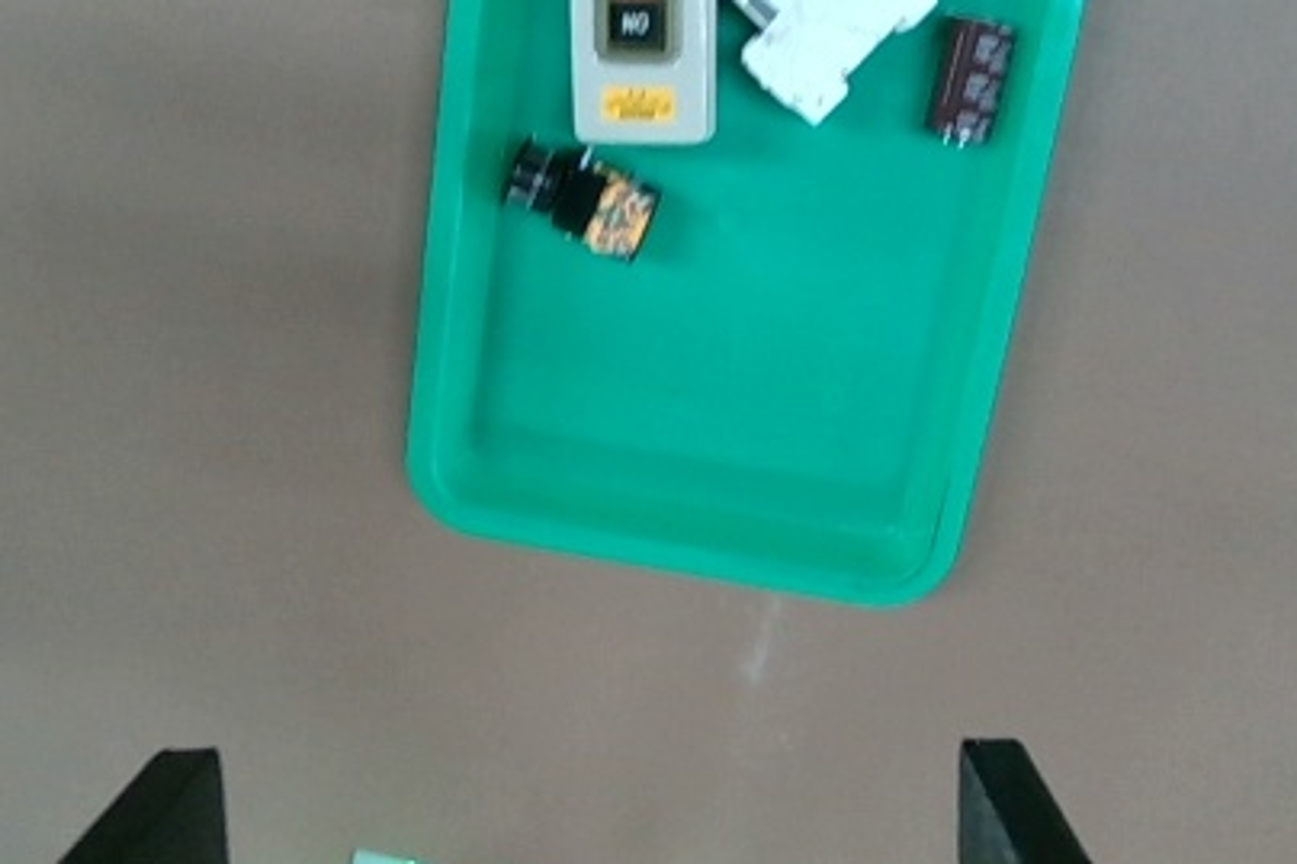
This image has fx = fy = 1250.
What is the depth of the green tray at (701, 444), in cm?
55.3
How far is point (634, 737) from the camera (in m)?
0.660
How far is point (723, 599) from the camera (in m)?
0.633
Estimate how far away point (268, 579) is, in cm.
65.5
